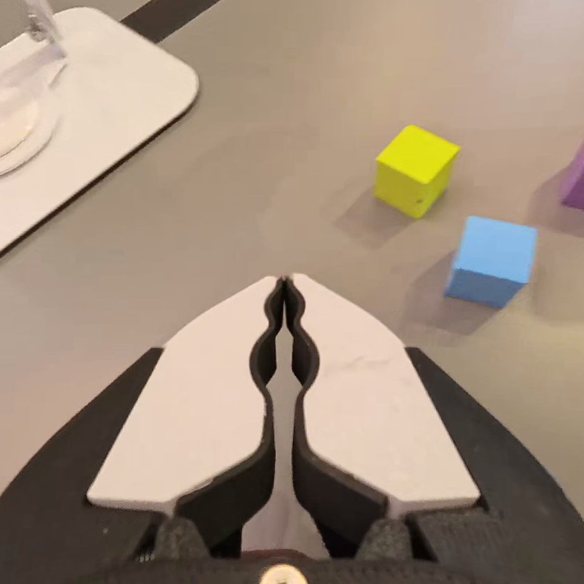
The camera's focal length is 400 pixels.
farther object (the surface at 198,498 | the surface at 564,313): the surface at 564,313
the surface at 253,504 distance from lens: 7.1 cm
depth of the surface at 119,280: 20.1 cm
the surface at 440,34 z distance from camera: 25.4 cm
